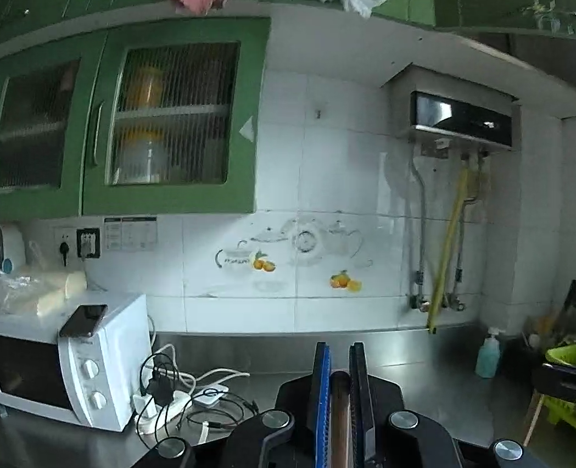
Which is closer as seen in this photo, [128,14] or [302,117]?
[128,14]

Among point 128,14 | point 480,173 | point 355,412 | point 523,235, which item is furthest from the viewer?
point 480,173

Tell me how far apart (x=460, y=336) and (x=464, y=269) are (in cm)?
23.9

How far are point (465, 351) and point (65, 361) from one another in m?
1.209

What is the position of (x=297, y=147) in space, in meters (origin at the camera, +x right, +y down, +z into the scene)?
(0.022, -0.248, 0.951)

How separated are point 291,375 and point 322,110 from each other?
2.581 feet

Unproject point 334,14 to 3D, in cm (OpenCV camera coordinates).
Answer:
(7.2, -43.4, 56.0)

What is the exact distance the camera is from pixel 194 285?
0.950 meters

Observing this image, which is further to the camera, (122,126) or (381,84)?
(381,84)

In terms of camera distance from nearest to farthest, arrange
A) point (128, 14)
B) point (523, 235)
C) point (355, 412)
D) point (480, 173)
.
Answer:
point (355, 412)
point (128, 14)
point (523, 235)
point (480, 173)

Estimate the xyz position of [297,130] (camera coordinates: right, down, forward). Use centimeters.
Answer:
(2.2, -29.8, 94.7)

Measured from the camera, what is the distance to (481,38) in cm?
77.3

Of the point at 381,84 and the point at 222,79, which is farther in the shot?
the point at 381,84

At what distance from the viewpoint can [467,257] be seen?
1.009m

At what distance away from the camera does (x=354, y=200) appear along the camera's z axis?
0.977 meters

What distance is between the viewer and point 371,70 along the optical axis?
33.06 inches

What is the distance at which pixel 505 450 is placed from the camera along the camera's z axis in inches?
2.00

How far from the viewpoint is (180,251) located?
939mm

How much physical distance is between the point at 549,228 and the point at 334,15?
928mm

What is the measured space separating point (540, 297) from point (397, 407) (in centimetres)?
116.3

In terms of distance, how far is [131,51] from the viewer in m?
0.590

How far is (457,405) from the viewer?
0.726 m

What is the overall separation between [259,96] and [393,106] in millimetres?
482
